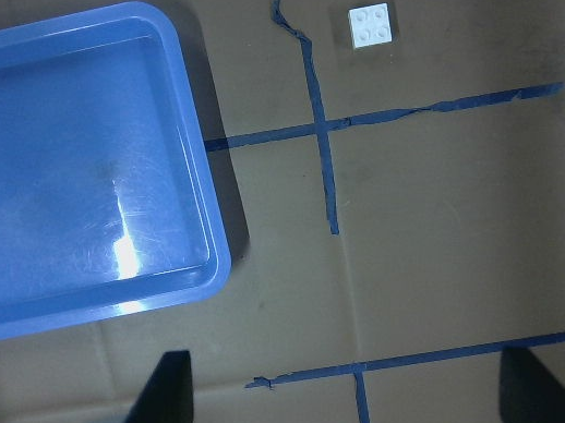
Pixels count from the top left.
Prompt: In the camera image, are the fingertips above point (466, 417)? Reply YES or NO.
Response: YES.

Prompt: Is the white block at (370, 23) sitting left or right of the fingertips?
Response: right

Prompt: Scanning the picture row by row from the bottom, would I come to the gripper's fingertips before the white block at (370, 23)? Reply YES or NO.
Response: YES.

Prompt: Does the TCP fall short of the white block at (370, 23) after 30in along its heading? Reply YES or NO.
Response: NO.

